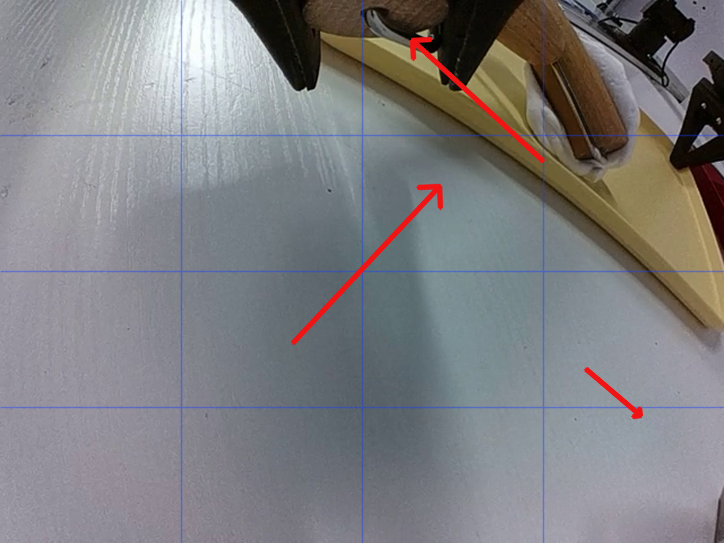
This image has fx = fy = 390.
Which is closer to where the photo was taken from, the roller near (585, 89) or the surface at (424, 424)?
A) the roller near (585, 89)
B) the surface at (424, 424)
B

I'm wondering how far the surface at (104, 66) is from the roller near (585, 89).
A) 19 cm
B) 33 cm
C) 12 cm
A

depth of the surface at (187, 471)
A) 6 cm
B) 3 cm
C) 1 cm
A

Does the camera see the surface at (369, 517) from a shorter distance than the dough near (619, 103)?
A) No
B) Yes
B

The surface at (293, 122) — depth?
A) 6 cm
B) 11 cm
B

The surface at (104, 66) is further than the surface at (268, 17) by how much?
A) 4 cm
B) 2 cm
A

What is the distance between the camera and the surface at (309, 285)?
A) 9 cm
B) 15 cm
A

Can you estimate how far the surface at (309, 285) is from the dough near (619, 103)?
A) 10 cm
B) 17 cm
B

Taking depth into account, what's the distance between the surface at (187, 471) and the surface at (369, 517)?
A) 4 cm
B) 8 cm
A

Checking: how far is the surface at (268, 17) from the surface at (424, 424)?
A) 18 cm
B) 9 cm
B

